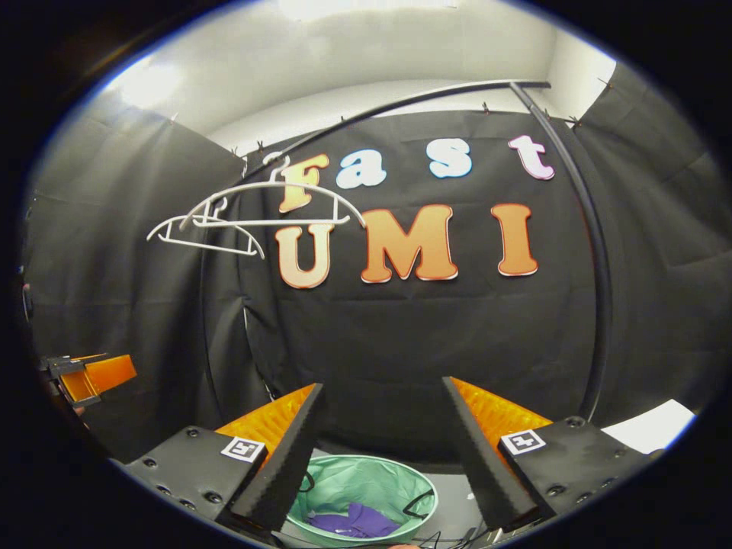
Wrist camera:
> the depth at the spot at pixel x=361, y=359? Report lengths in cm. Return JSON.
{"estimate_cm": 96.1}
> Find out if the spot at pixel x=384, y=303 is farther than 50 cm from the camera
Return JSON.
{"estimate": true}
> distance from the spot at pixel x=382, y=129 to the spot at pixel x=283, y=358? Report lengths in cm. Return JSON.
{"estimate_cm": 144.7}
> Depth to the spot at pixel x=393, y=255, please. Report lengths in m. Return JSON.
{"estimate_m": 0.983}
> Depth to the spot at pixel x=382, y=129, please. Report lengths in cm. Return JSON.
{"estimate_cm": 108.4}
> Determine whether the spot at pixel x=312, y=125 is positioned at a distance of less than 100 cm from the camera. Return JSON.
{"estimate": false}
